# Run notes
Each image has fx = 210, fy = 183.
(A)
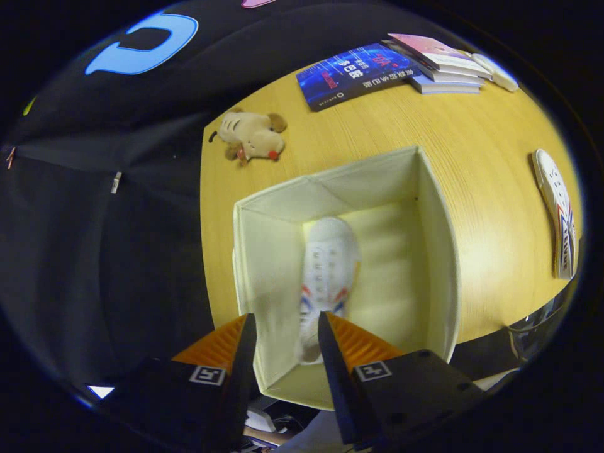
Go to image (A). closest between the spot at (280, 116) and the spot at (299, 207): The spot at (299, 207).
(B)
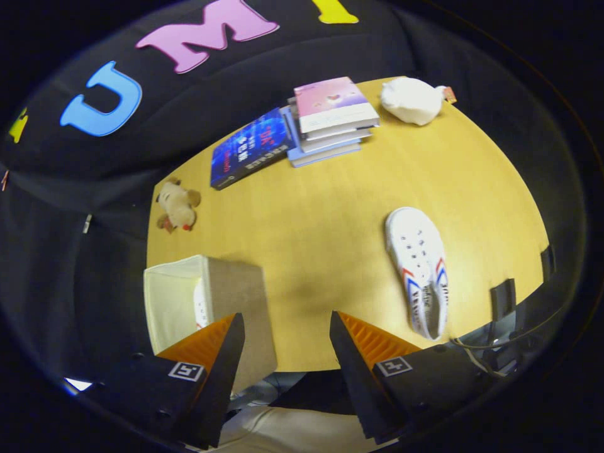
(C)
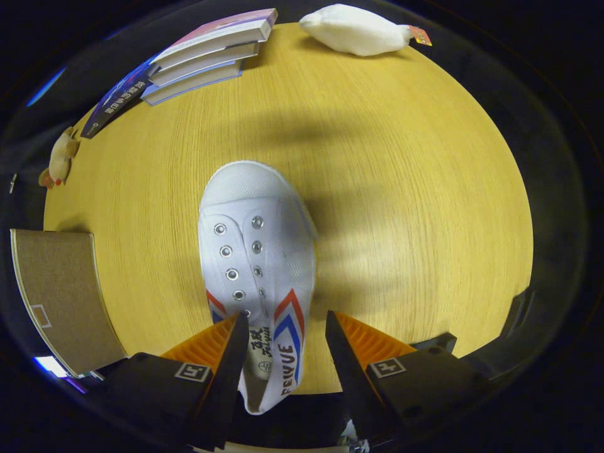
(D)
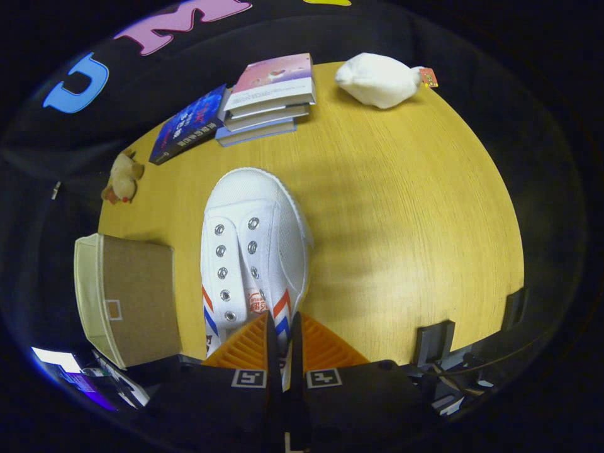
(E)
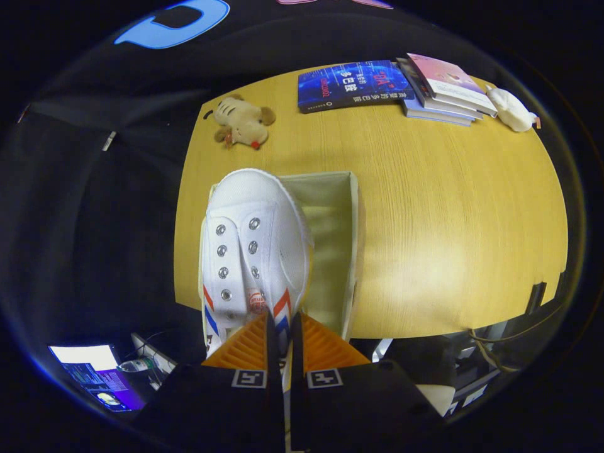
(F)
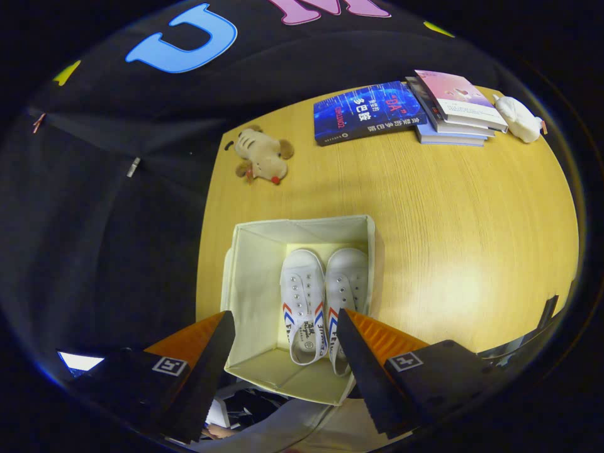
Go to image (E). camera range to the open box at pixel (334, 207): 37.1 cm.
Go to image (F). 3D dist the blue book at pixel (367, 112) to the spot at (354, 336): 48.3 cm.
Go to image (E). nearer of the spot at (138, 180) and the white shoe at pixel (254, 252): The white shoe at pixel (254, 252).
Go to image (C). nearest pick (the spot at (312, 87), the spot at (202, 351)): The spot at (202, 351).
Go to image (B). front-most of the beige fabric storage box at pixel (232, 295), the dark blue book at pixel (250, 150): The beige fabric storage box.
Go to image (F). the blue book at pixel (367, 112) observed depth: 38.6 cm.
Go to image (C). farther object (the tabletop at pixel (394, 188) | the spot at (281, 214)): The tabletop at pixel (394, 188).
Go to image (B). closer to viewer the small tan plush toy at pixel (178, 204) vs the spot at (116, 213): The small tan plush toy at pixel (178, 204).
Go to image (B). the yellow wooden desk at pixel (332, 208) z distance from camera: 40.5 cm.
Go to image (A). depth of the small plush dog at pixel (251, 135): 39.6 cm.
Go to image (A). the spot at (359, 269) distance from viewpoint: 29.9 cm.
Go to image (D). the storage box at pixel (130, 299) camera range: 23.1 cm.
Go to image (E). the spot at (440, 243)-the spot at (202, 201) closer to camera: The spot at (440, 243).
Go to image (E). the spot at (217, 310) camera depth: 12.7 cm.
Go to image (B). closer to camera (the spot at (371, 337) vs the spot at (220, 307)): The spot at (371, 337).
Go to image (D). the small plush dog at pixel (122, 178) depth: 42.8 cm.
